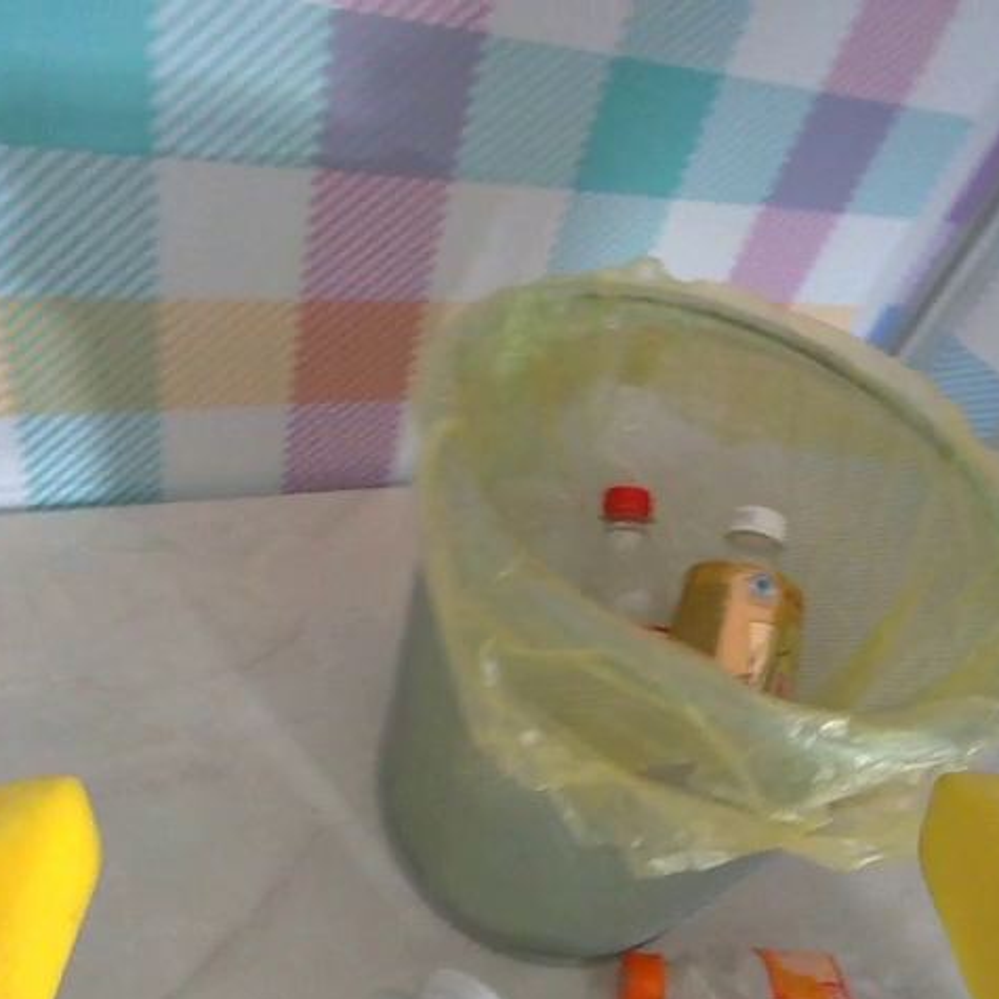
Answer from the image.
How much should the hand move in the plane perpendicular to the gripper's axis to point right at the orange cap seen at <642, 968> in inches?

right: 2.9, down: 13.0

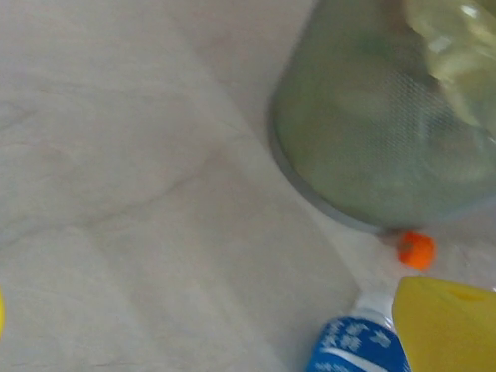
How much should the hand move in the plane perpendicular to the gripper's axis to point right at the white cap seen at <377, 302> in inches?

right: 5.6, down: 6.6

